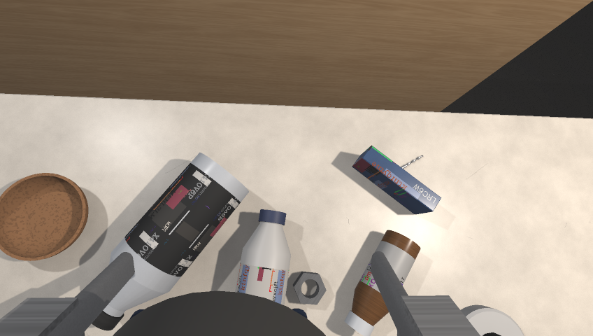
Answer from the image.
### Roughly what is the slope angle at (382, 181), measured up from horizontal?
roughly 90°

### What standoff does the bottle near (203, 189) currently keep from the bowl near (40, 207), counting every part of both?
roughly 47 mm

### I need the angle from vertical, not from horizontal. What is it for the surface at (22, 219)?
roughly 50°

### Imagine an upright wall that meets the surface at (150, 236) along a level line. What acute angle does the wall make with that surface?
roughly 79°

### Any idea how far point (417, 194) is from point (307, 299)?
roughly 172 mm

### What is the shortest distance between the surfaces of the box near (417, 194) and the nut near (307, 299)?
roughly 133 mm

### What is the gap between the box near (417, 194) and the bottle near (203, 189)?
roughly 135 mm

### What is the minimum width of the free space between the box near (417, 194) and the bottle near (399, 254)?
roughly 41 mm

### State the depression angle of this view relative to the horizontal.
roughly 76°

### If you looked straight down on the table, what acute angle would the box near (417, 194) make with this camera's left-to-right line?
roughly 37°

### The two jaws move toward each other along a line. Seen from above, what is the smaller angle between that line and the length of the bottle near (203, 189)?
roughly 53°

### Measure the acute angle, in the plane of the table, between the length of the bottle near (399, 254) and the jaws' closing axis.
roughly 57°

